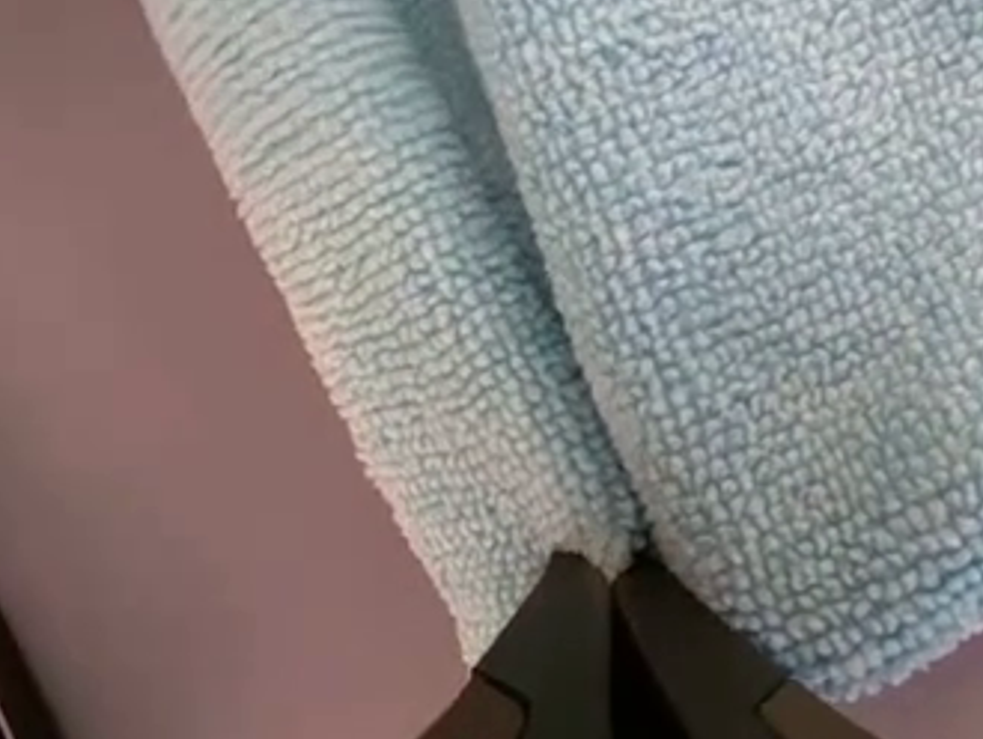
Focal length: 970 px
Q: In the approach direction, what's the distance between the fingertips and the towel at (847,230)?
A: Around 1.7 centimeters forward.
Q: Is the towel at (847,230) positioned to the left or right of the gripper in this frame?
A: Hmm, right.
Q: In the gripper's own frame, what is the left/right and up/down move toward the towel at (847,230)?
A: It's 3.0 centimeters right and 3.8 centimeters up in the gripper's frame.
